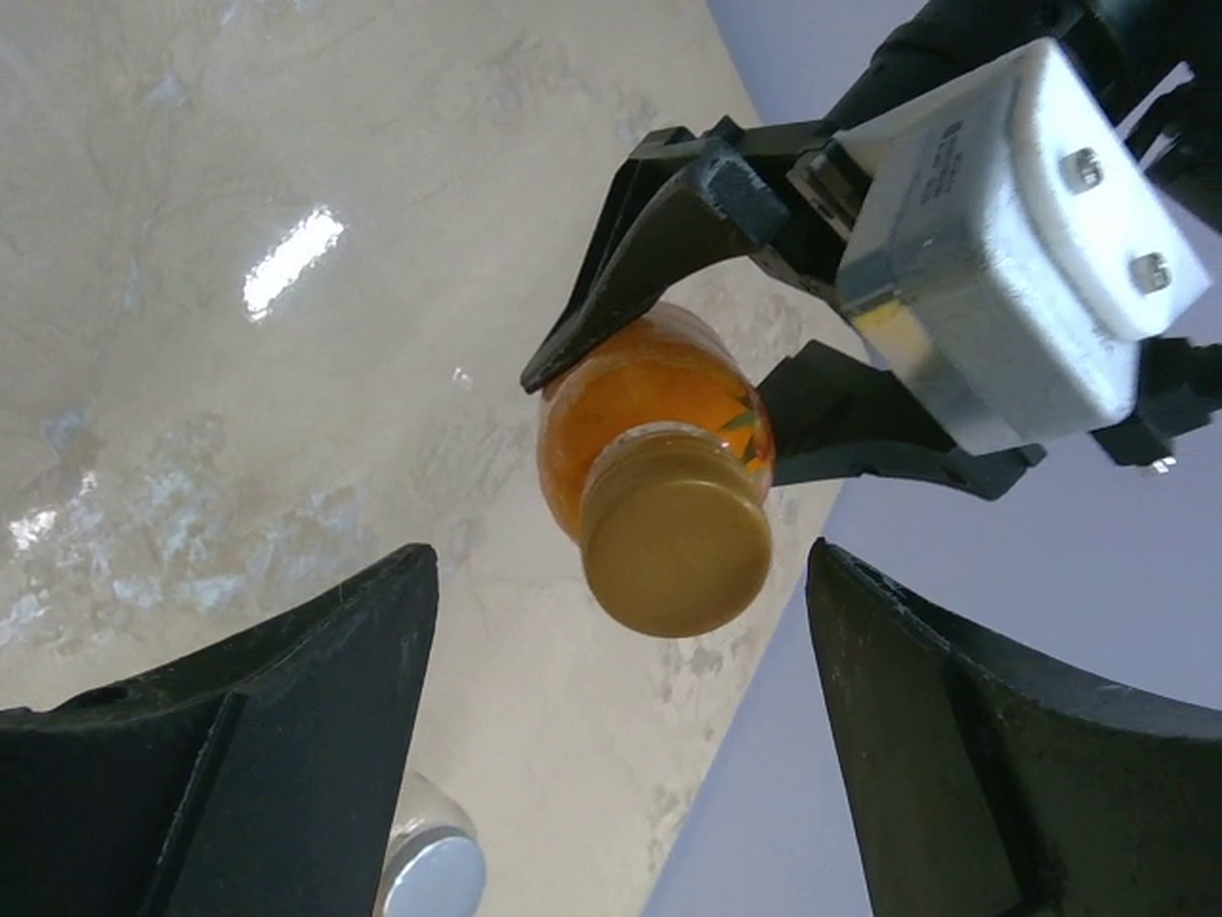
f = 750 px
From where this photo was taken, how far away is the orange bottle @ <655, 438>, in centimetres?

Close to 16.0 cm.

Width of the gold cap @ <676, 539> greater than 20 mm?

yes

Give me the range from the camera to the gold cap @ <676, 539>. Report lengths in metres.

I'd estimate 0.148 m.

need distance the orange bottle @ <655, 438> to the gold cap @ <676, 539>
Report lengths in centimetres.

Estimated: 2.4 cm.

